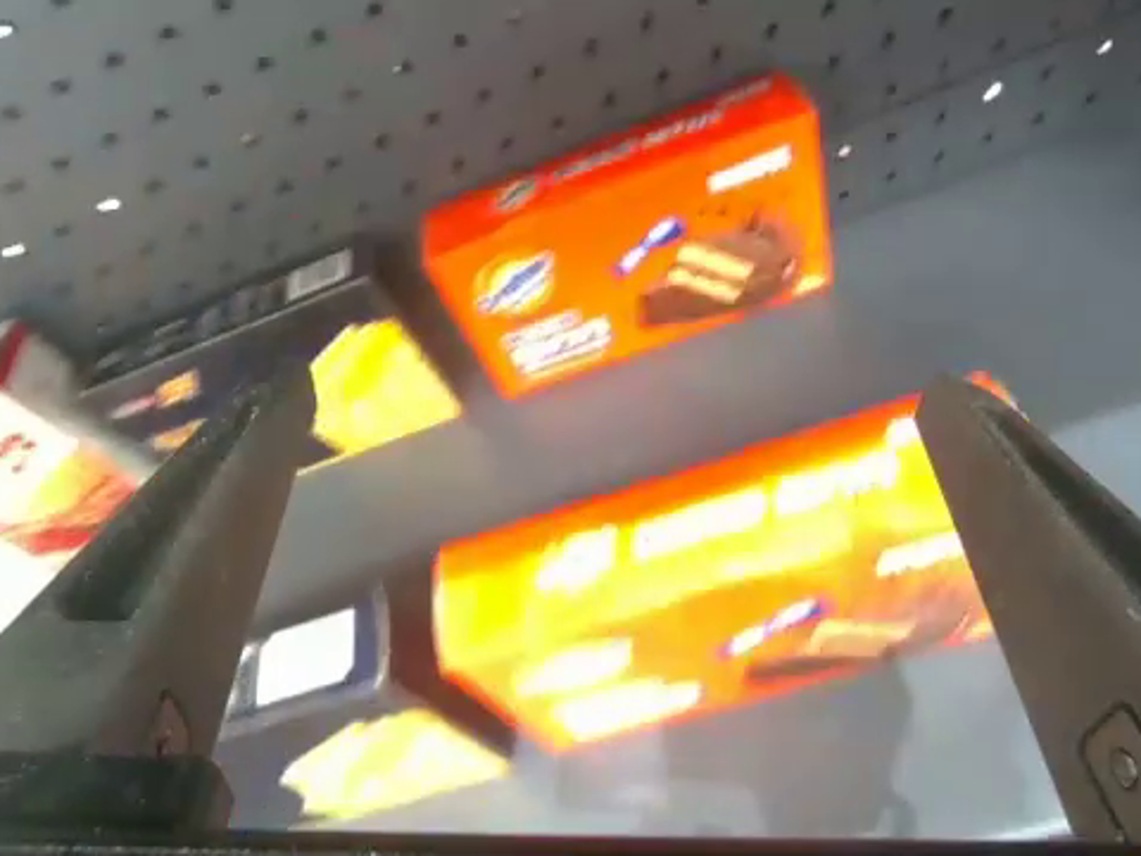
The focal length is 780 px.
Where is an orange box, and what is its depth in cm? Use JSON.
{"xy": [657, 236], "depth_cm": 35.6}
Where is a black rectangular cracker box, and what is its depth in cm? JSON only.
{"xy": [312, 312], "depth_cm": 35.7}
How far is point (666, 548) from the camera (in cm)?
22.4
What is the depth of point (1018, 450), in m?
0.10
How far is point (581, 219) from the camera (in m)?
0.34
